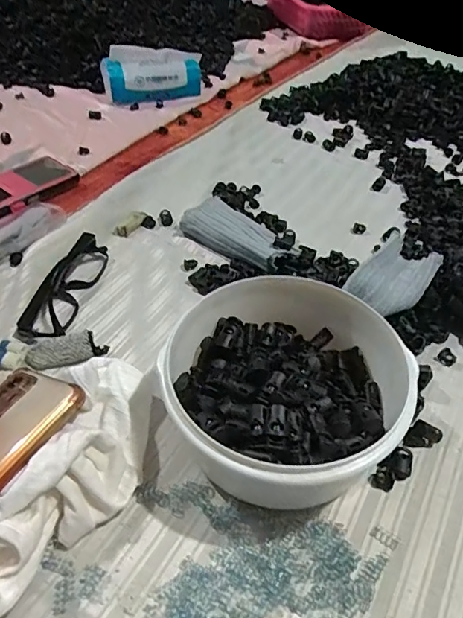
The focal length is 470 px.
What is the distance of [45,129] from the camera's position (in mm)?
751

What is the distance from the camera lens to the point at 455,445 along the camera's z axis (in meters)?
0.344

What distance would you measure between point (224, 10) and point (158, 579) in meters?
1.200

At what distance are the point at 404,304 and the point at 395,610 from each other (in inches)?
9.03

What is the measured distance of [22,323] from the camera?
39.9 centimetres

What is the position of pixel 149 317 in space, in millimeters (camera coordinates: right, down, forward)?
(-77, 8, 436)

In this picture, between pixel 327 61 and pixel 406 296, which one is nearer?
pixel 406 296

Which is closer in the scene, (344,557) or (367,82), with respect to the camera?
(344,557)

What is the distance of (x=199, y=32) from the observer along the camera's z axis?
1.015m

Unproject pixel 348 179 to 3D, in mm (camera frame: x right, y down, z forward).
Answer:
(158, -175, 629)

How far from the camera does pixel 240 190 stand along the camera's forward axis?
0.587 metres

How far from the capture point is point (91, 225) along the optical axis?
514 millimetres

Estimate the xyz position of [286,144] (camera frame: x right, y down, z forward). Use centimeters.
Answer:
(8.4, -25.0, 70.7)

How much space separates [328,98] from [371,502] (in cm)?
68.2

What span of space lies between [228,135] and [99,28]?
40.9cm

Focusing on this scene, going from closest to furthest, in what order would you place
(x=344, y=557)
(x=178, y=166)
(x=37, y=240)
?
(x=344, y=557)
(x=37, y=240)
(x=178, y=166)

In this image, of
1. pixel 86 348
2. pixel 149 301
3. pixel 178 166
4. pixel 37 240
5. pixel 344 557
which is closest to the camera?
pixel 344 557

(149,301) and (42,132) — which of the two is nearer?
(149,301)

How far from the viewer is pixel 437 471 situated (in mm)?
330

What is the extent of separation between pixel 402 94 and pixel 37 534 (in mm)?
789

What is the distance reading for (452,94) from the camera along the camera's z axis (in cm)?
75.1

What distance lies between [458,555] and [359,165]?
0.505m

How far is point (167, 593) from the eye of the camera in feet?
0.895
